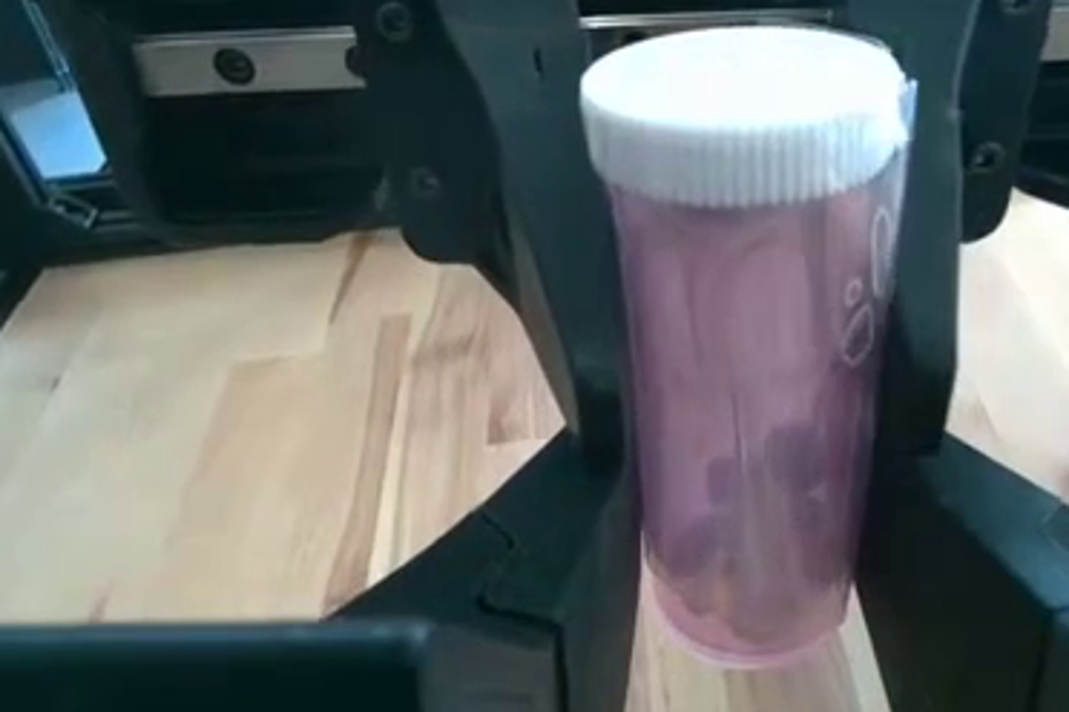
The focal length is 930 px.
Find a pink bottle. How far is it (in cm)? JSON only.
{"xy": [742, 113], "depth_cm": 7.2}
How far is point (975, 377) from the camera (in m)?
0.425
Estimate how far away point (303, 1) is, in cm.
13.8
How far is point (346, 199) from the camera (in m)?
0.157
